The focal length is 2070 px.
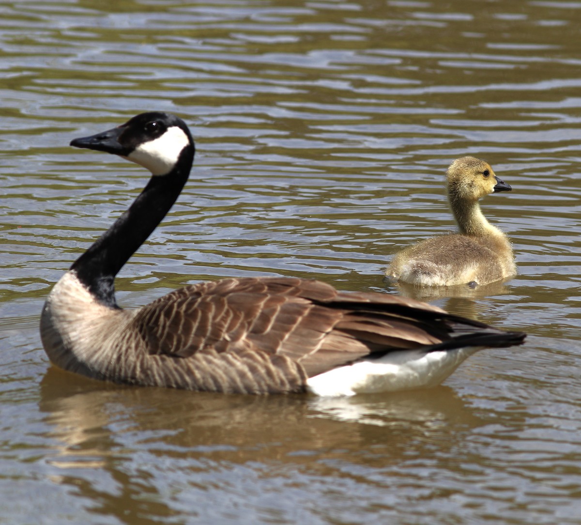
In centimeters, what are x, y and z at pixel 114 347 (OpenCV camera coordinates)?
(-120, 58, 1409)

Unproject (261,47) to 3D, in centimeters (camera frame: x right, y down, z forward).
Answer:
(-49, -362, 3487)

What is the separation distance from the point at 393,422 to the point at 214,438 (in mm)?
1259

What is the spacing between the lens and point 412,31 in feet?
120

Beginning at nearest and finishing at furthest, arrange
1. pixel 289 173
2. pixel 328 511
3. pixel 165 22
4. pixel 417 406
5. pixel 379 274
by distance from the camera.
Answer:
pixel 328 511 < pixel 417 406 < pixel 379 274 < pixel 289 173 < pixel 165 22

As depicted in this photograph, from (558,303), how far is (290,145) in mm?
9885

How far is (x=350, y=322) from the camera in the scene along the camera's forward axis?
13367 millimetres

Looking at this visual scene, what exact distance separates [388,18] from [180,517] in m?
28.5

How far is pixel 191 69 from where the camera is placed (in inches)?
1280

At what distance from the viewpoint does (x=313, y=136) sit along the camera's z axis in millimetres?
27672

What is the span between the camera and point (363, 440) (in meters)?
12.3

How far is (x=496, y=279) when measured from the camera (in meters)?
19.4

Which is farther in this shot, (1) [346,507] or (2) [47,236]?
(2) [47,236]

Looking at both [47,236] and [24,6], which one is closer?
[47,236]

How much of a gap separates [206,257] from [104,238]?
186 inches

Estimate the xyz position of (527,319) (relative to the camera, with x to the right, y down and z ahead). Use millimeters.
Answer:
(1921, 460, 16766)

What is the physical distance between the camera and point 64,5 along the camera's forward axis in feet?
126

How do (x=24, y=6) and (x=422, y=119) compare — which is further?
(x=24, y=6)

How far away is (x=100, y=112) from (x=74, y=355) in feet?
47.5

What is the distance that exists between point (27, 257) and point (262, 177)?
222 inches

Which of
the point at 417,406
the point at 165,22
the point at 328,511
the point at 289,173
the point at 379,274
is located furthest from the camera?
the point at 165,22

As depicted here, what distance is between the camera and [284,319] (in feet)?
43.8

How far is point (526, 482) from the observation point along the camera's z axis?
1111 centimetres
